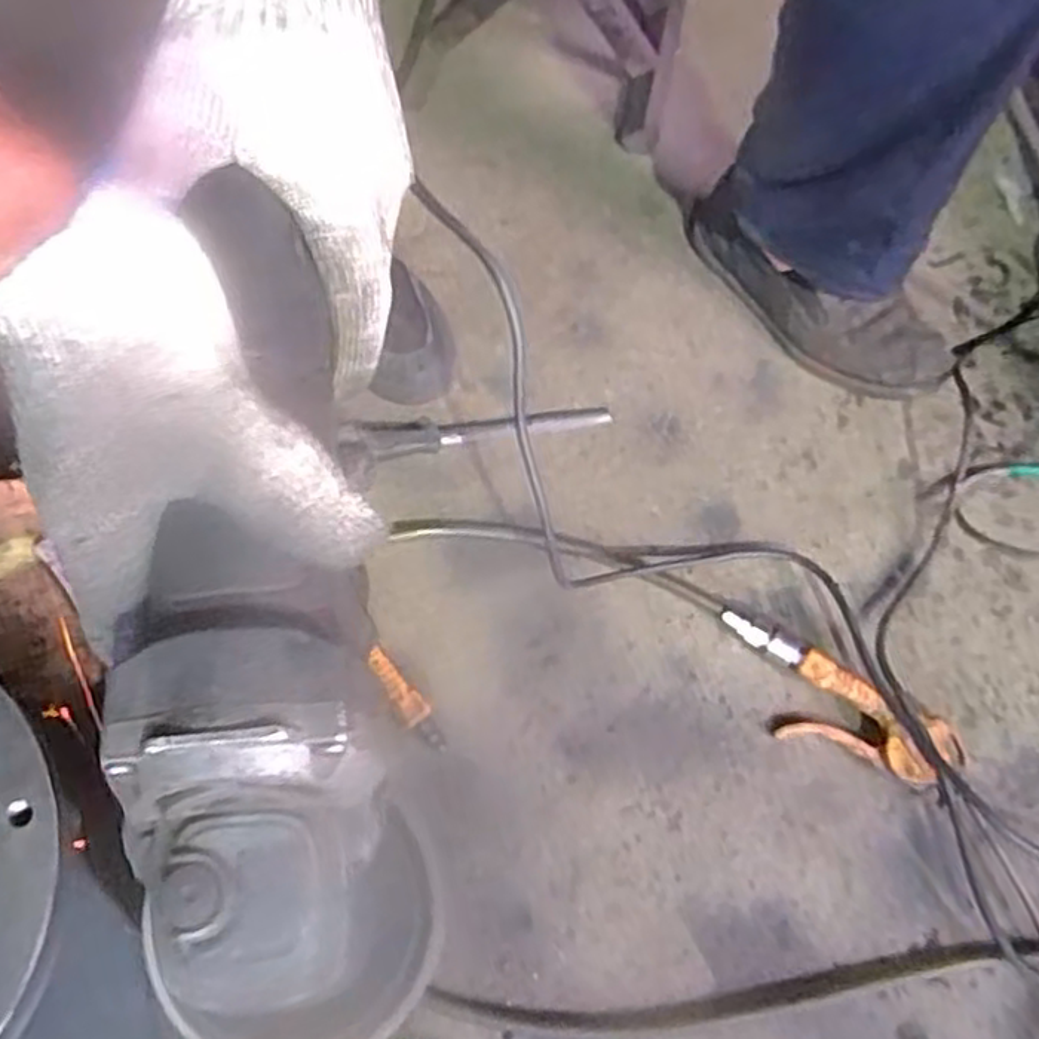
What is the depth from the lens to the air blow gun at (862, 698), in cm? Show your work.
Edge pixels: (720, 621), (966, 758)
Actual span across the view ≈ 20.9 cm
Span in the image = √((966 - 720)² + (758 - 621)²) = 282 px
Focal length ≈ 960 px
Distance from the camera = focal length · actual span / span in the image = 960 · 20.9 / 282 = 71.1 cm
